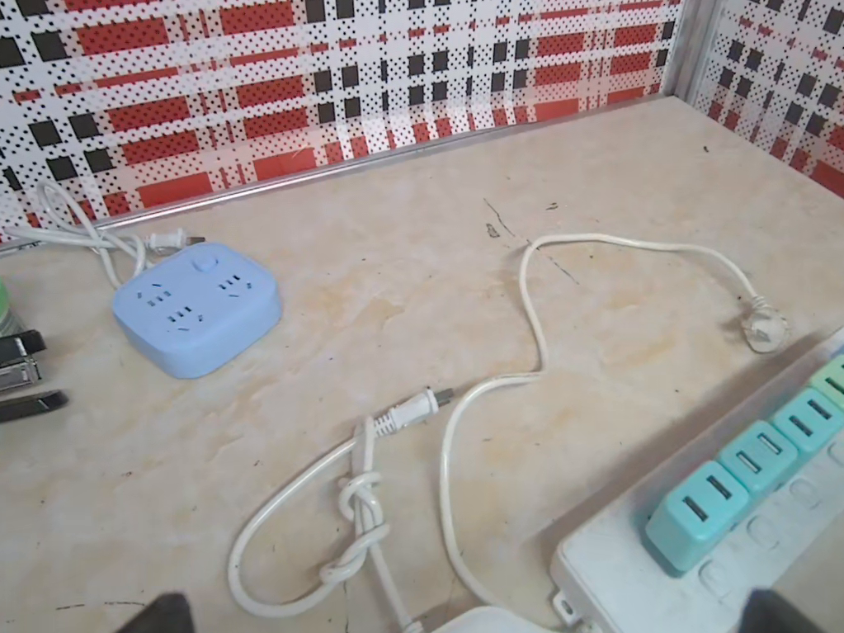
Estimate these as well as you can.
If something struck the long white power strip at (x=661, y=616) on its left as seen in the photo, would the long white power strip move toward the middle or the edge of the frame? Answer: the edge
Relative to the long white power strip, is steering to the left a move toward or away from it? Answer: away from
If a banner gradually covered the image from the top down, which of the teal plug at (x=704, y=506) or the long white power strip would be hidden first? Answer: the teal plug
